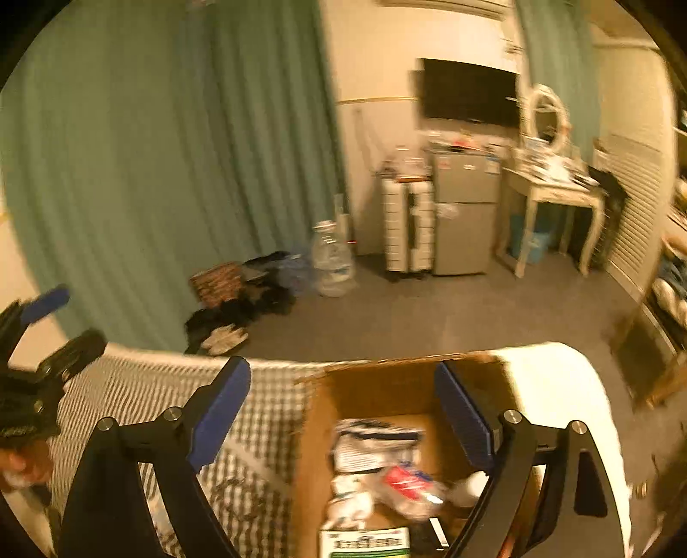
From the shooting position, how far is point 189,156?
1.324m

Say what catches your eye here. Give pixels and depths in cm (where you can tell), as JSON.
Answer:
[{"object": "small fridge", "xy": [464, 215], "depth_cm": 138.2}, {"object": "dressing table", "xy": [554, 193], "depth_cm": 114.9}, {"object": "suitcase", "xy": [408, 223], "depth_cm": 145.0}, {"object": "water jug", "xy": [331, 262]}]

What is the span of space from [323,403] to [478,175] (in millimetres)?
1460

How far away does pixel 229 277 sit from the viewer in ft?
5.448

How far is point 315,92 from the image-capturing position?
1408 mm

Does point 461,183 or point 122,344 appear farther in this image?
point 461,183

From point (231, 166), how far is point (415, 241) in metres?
1.414

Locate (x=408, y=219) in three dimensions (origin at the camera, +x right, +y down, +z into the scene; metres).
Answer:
(0.367, -0.389, 1.436)

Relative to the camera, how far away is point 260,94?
4.672ft

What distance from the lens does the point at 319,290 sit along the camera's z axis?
1628 millimetres

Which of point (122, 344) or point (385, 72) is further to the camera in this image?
point (385, 72)

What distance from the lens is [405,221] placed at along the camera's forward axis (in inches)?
56.72

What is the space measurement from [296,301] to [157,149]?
125.7 cm

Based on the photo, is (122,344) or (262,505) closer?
(262,505)

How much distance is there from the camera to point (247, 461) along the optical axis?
32.9cm

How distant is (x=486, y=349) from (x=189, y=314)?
5.465 ft

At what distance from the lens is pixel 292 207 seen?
191.0 centimetres

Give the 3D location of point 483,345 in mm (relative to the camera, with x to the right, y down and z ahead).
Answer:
(699, 287, 1176)
